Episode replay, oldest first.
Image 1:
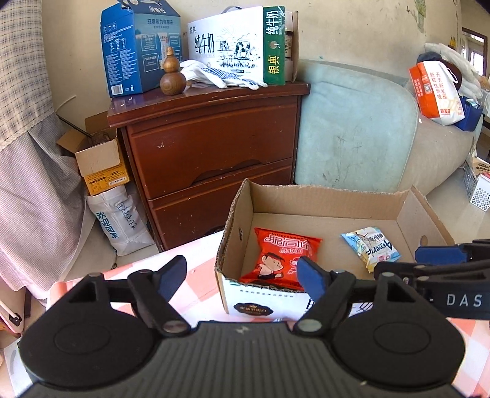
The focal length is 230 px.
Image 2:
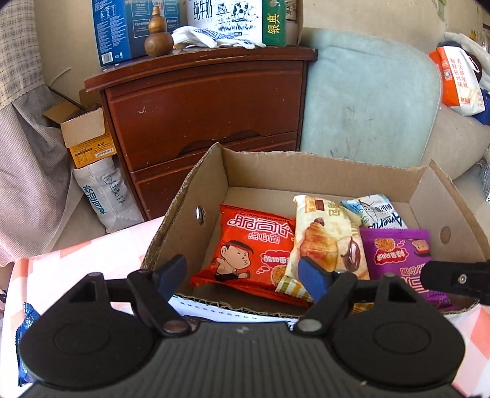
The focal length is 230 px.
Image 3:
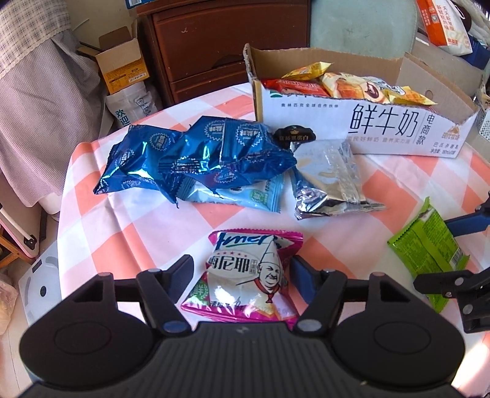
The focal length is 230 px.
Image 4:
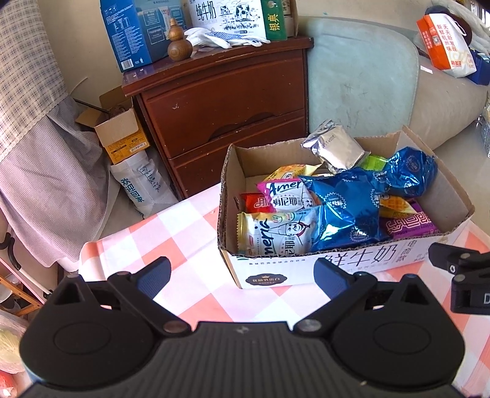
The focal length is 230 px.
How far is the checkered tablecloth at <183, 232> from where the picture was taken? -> 319 millimeters from the camera.
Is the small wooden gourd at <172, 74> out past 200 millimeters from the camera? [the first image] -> yes
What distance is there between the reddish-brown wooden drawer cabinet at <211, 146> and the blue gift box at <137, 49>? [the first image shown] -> Approximately 323 millimeters.
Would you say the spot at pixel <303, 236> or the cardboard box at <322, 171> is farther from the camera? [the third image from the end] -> That's the cardboard box at <322, 171>.
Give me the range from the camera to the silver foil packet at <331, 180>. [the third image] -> The depth is 162 millimeters.
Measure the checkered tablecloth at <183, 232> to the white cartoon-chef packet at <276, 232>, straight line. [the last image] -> About 158 millimeters apart.
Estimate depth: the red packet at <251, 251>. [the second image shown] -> The red packet at <251, 251> sits about 189 millimeters away.
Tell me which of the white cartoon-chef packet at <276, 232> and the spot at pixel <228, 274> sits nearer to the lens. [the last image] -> Pretty sure it's the white cartoon-chef packet at <276, 232>.
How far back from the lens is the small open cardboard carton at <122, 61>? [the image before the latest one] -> About 451 millimeters.
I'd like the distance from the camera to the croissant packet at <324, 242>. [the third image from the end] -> Looks like 178 millimeters.
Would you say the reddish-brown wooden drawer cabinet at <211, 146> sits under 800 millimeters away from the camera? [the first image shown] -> yes
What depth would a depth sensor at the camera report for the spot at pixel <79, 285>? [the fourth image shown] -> 72 millimeters from the camera.
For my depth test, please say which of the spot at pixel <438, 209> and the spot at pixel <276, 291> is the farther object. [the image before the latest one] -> The spot at pixel <438, 209> is farther.
